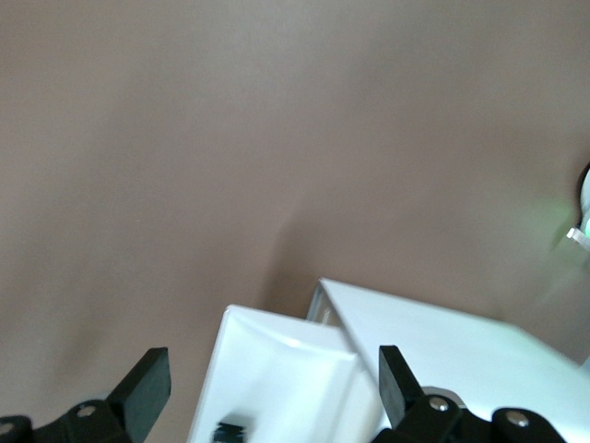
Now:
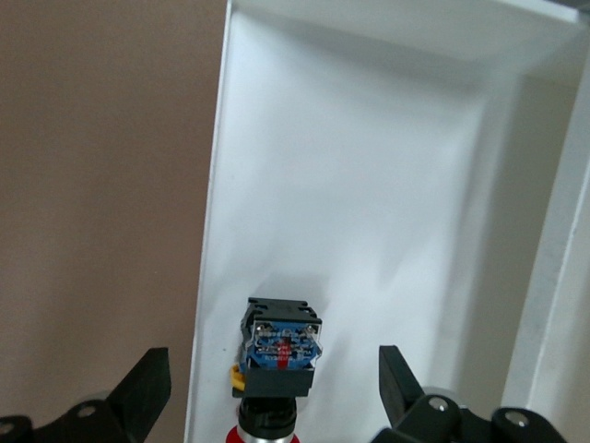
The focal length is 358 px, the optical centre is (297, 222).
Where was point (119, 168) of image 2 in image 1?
[166, 309]
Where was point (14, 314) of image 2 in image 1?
[96, 379]
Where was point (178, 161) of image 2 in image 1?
[200, 308]
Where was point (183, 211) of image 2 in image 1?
[198, 335]
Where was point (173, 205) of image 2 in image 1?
[193, 331]
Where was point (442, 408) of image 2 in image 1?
on the gripper
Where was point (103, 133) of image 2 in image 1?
[161, 290]
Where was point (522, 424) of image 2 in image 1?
on the gripper
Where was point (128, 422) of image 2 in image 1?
on the gripper
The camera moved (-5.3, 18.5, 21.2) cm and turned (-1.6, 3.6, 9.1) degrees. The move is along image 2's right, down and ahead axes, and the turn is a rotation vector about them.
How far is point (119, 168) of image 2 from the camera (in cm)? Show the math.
Match in image 1: (166, 309)
Lens distortion: small
Without the rotation = (166, 309) rotated by (1.6, -3.6, -9.1) degrees = (156, 322)
Disparity in y = 322 − 168 = 154 px
Pixels from centre = 322 − 222 = 100 px
Depth = (focal length × move down − pixels from centre × move ahead) ÷ disparity = (358 × 18.5 − 100 × 21.2) ÷ 154 = (6623 − 2120) ÷ 154 = 4503 ÷ 154 = 29.2 cm
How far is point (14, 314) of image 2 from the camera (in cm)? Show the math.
Match in image 1: (96, 379)
Lens distortion: small
Without the rotation = (96, 379) rotated by (1.6, -3.6, -9.1) degrees = (96, 405)
Disparity in y = 405 − 314 = 91 px
Pixels from centre = 405 − 222 = 183 px
Depth = (focal length × move down − pixels from centre × move ahead) ÷ disparity = (358 × 18.5 − 183 × 21.2) ÷ 91 = (6623 − 3879.6) ÷ 91 = 2743.4 ÷ 91 = 30.1 cm
